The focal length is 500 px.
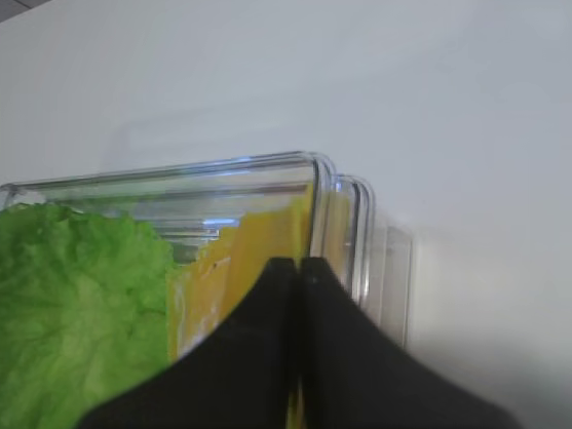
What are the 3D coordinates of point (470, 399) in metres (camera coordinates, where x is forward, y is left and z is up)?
(0.061, -0.022, -0.022)

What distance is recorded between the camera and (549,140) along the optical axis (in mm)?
172

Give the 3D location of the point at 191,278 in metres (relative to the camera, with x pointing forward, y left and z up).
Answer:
(0.210, 0.039, -0.026)

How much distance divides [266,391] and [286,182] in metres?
0.102

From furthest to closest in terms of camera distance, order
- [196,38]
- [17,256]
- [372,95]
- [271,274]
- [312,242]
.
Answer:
[196,38] → [17,256] → [372,95] → [312,242] → [271,274]

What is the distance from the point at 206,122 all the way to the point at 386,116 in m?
0.114

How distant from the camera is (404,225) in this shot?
0.646 ft

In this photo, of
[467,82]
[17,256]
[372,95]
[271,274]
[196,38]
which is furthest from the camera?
[196,38]

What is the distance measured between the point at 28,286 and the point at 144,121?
0.412 feet

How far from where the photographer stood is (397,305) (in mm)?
189

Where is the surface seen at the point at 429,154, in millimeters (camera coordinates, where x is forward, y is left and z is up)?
(198, -57, 24)

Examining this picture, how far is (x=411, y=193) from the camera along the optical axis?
0.198m

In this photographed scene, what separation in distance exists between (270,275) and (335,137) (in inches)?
5.24

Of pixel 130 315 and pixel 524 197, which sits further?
pixel 130 315

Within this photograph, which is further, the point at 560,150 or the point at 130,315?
the point at 130,315

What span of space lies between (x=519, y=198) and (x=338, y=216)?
0.241ft

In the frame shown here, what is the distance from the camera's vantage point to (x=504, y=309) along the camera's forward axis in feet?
0.553

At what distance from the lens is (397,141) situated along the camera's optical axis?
8.19 inches

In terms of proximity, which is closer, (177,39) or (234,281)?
(234,281)

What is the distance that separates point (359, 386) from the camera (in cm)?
6.5

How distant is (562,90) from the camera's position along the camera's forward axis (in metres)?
0.173

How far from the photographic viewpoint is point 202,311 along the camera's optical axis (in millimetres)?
198
